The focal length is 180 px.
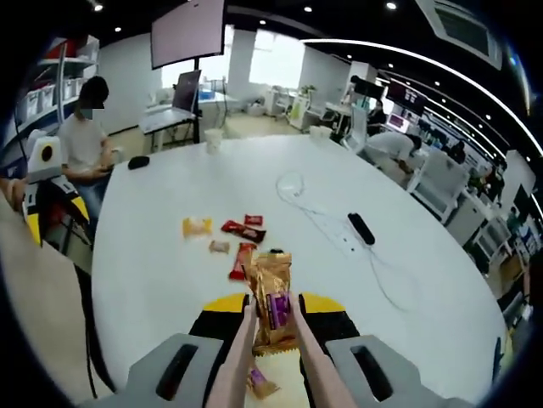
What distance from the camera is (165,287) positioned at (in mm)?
265

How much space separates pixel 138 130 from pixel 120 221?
14.223 ft

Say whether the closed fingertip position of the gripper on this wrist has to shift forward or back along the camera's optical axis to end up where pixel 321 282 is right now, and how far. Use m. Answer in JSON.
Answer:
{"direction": "forward", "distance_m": 0.202}

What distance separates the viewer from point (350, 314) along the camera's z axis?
0.281 metres

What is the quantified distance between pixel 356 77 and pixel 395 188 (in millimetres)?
3867

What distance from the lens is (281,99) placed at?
4032mm

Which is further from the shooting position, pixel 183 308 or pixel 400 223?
pixel 400 223

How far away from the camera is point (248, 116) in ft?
13.831

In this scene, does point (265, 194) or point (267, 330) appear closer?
point (267, 330)

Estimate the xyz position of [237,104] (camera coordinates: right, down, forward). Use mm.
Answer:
(-998, -2914, 4290)

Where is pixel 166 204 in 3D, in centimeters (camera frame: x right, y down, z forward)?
(-28.8, -1.7, 42.2)

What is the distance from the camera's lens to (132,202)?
40.3 cm

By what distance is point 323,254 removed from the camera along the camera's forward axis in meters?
0.383

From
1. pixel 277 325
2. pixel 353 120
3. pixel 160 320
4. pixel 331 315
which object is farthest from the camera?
pixel 353 120

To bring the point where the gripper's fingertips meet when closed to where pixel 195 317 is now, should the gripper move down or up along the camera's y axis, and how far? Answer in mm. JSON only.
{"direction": "down", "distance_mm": 122}

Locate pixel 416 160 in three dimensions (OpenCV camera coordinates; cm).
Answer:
(164.0, -58.2, 154.1)

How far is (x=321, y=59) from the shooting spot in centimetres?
413.4

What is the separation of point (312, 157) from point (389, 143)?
136.9 cm

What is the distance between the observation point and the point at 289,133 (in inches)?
137.32

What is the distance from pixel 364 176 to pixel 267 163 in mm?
441

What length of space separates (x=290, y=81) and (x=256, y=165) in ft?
17.384

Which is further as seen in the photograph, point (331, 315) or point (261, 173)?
point (261, 173)

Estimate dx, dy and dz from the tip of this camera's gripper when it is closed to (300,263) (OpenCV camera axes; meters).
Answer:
(0.044, 0.053, 0.232)

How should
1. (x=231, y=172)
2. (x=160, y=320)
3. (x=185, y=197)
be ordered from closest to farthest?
(x=160, y=320)
(x=185, y=197)
(x=231, y=172)

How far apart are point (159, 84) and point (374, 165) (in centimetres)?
456.5

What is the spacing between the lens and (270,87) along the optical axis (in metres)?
4.293

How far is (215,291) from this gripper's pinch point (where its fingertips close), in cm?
21.4
